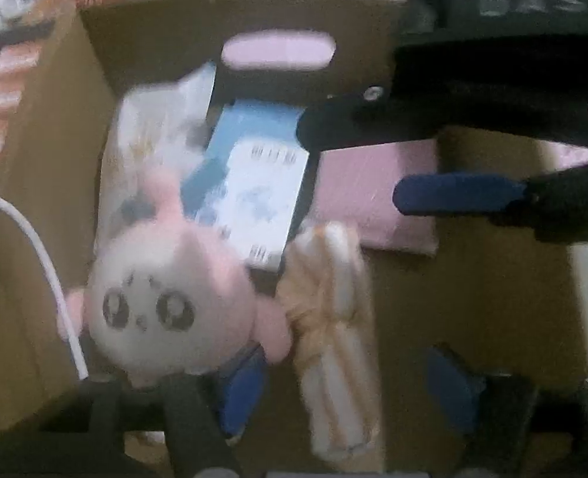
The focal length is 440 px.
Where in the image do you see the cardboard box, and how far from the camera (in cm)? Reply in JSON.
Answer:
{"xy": [49, 178], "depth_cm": 22.5}

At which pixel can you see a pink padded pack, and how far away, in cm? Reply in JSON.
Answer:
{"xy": [373, 190], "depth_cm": 28.1}

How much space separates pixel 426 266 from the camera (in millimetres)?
287

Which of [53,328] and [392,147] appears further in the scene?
[392,147]

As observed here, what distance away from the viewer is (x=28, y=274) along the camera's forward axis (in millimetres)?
203

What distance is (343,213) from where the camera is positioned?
0.903 feet

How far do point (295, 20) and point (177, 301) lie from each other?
0.608 feet

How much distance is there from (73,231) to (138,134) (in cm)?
7.5

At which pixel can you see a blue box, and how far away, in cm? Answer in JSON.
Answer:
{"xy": [255, 184], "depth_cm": 28.3}

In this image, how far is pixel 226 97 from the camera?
31.9 cm

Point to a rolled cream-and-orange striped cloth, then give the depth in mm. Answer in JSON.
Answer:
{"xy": [337, 348], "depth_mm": 214}

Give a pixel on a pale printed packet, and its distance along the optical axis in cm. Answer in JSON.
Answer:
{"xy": [149, 143], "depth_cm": 26.5}

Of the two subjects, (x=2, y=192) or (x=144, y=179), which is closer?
(x=2, y=192)

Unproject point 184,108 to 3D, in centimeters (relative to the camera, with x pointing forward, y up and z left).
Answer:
(28.1, 8.8, 7.5)

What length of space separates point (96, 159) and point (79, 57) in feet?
0.24

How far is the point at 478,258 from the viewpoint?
0.26m

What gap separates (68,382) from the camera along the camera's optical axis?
233 mm

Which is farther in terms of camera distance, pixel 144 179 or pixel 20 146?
pixel 144 179

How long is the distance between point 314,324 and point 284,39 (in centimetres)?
18.7

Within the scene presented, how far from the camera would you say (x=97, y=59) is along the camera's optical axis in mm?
274

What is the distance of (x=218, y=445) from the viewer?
72mm

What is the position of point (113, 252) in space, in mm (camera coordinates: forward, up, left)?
(218, -6, 96)

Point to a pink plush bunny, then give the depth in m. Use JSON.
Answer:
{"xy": [167, 301], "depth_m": 0.204}
